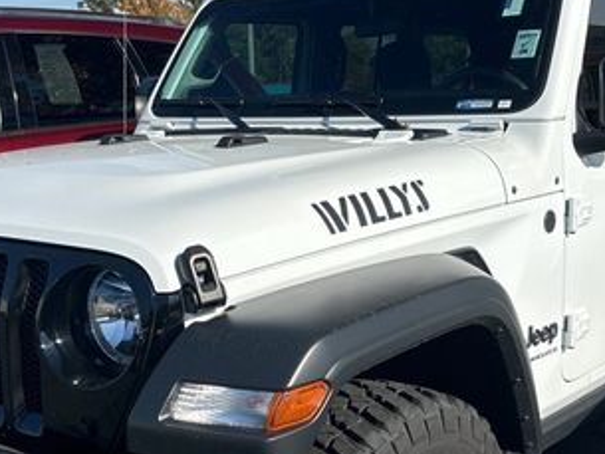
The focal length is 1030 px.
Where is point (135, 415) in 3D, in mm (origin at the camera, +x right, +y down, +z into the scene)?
(-332, 375, 2017)

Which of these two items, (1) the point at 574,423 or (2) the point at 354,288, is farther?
(1) the point at 574,423

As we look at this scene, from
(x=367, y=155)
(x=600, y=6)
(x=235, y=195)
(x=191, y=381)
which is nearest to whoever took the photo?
(x=191, y=381)

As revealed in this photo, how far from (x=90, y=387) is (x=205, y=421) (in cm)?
34

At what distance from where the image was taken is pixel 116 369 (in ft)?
7.29

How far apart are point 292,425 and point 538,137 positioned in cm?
158

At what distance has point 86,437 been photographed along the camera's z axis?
2219 millimetres

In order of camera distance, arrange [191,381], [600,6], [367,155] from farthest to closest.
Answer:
[600,6], [367,155], [191,381]

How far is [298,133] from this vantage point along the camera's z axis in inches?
136

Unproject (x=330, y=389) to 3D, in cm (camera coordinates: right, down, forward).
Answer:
(6, 33, 209)

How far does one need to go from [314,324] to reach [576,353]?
1563 millimetres

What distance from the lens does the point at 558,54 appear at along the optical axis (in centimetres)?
331

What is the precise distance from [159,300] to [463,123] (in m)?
1.51

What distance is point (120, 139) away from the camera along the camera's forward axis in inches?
148

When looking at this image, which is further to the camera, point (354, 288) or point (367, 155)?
point (367, 155)

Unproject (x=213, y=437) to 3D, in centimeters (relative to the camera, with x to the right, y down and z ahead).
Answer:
(-17, 41, 195)

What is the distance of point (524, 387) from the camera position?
2827 mm

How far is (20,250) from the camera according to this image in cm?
235

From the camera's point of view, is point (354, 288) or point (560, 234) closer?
point (354, 288)

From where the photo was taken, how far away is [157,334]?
2.14 meters

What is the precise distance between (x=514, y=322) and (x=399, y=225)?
0.40 m

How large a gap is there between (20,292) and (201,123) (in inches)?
63.0

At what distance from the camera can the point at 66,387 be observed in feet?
7.31
